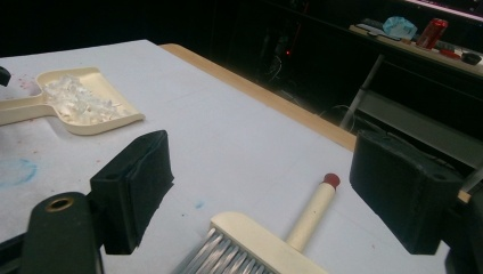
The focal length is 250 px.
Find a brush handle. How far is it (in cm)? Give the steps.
Location: (316, 208)
Endpoints: (306, 207), (322, 216)
Size in pixels = sqrt((322 - 306)^2 + (216 - 207)^2) = 18 px
True size: about 2.0 cm
Depth = focal length * true size / size in pixels = 250 * 2.0 / 18 = 27.8 cm
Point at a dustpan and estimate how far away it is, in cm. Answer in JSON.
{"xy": [24, 109], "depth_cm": 32.6}
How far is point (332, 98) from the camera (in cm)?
177.6
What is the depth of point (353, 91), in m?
1.64
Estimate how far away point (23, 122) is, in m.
0.33
